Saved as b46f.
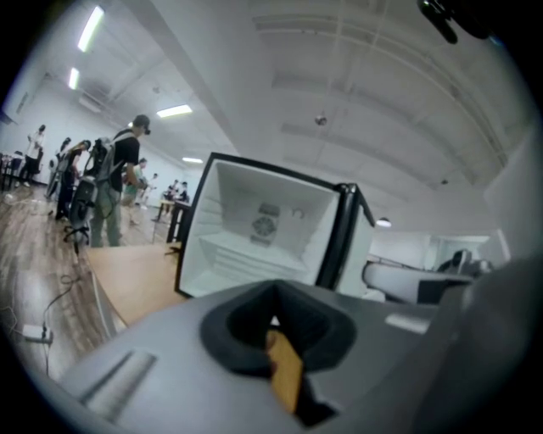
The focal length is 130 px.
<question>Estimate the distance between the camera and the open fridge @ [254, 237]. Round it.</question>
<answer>The distance from the camera to the open fridge @ [254, 237] comes out to 0.5 meters.</answer>
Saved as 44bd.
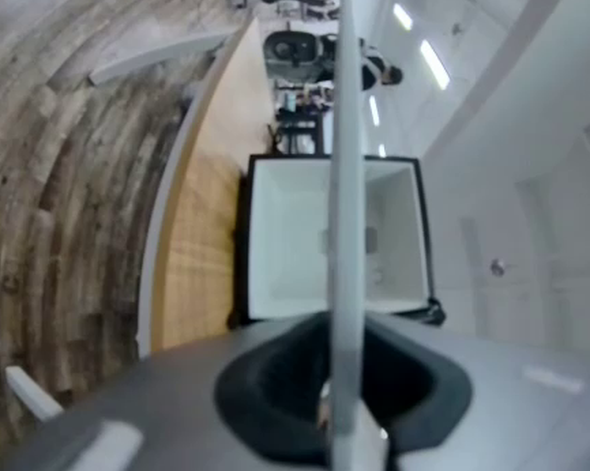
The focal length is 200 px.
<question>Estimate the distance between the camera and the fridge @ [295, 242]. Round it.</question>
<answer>The camera depth at the fridge @ [295, 242] is 0.7 meters.</answer>
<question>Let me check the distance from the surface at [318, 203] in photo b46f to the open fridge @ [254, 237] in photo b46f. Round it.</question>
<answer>Measured in 3D, the distance from the surface at [318, 203] in photo b46f to the open fridge @ [254, 237] in photo b46f is 0.3 meters.</answer>
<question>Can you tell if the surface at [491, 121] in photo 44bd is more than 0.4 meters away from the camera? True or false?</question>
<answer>true</answer>
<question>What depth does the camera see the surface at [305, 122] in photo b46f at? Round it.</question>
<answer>Seen from the camera, the surface at [305, 122] in photo b46f lies at a depth of 2.5 meters.</answer>
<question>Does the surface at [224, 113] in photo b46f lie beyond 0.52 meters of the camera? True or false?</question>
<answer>true</answer>
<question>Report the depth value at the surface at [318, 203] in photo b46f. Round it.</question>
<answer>The distance from the camera to the surface at [318, 203] in photo b46f comes out to 0.4 meters.</answer>
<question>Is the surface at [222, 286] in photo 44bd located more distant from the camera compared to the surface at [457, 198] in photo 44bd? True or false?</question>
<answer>false</answer>
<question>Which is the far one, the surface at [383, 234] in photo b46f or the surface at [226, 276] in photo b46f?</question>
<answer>Between the surface at [383, 234] in photo b46f and the surface at [226, 276] in photo b46f, the object deeper in the scene is the surface at [383, 234] in photo b46f.</answer>
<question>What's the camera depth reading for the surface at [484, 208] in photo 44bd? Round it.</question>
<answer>Measured from the camera, the surface at [484, 208] in photo 44bd is 2.3 meters away.</answer>
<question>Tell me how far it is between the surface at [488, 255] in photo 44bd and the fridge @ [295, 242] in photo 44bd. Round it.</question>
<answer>The vector from the surface at [488, 255] in photo 44bd to the fridge @ [295, 242] in photo 44bd has a length of 3.2 meters.</answer>
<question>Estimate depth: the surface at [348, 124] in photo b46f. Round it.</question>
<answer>The distance from the camera to the surface at [348, 124] in photo b46f comes out to 2.2 meters.</answer>
